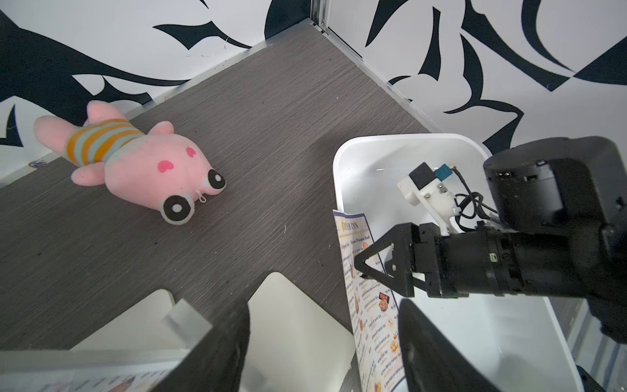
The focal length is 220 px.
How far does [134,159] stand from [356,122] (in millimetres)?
346

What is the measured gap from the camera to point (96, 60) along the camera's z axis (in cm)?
32.5

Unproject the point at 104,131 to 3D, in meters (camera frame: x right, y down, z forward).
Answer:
(-0.286, -0.070, 0.291)

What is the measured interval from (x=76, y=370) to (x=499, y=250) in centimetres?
31.0

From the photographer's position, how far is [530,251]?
0.567ft

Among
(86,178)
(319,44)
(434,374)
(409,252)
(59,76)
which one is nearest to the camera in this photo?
(434,374)

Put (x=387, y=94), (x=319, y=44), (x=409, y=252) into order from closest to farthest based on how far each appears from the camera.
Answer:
(x=409, y=252) → (x=387, y=94) → (x=319, y=44)

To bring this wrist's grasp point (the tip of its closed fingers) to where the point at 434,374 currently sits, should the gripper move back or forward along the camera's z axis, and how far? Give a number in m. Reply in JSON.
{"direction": "back", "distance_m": 0.029}

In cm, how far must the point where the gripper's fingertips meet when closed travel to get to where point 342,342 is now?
24.2

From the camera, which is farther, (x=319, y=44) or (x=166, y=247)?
(x=319, y=44)

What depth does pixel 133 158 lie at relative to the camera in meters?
0.260

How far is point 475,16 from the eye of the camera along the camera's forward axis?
1.128ft

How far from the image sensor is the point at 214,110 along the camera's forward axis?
0.401m

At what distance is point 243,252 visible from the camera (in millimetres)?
317

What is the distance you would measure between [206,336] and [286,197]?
0.284m

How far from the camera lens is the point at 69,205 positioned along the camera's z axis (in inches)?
12.39

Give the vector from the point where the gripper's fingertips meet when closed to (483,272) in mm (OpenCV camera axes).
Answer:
(144, 19, 98)

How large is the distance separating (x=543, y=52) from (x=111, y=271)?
659 millimetres

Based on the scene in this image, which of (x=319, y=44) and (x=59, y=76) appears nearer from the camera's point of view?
(x=59, y=76)

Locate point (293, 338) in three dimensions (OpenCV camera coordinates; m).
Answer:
(-0.034, 0.183, 0.286)

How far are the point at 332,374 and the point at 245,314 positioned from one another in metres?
0.254

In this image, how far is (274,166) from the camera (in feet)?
1.224

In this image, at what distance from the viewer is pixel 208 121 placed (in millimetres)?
392

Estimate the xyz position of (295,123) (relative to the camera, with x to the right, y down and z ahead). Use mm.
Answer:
(-45, -113, 410)

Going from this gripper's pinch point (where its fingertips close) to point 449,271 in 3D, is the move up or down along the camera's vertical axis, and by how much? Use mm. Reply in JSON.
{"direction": "down", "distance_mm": 24}

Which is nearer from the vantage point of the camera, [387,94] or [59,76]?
[59,76]

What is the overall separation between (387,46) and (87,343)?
67.0 centimetres
